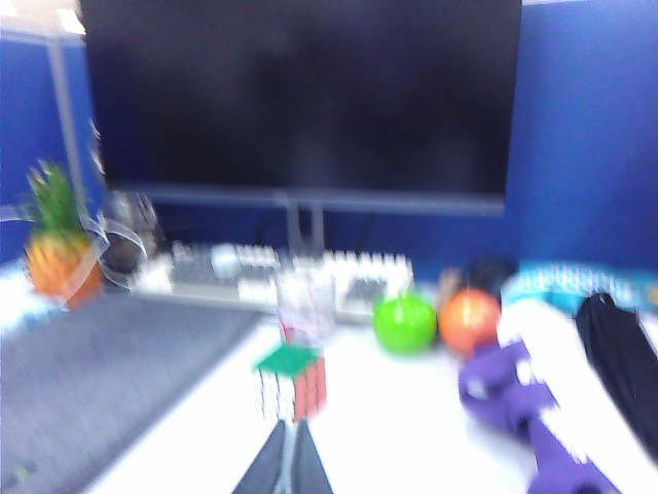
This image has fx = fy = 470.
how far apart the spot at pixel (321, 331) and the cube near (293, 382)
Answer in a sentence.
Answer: The distance from the spot at pixel (321, 331) to the cube near (293, 382) is 0.162 m.
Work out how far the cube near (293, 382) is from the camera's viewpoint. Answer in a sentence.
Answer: Measured from the camera, the cube near (293, 382) is 0.433 m away.
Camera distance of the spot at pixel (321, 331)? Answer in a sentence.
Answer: The distance between the lens and the spot at pixel (321, 331) is 0.593 m.
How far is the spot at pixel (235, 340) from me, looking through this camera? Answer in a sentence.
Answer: The picture puts the spot at pixel (235, 340) at a depth of 0.600 m.
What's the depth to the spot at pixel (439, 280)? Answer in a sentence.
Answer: From the viewpoint of this photo, the spot at pixel (439, 280) is 0.772 m away.
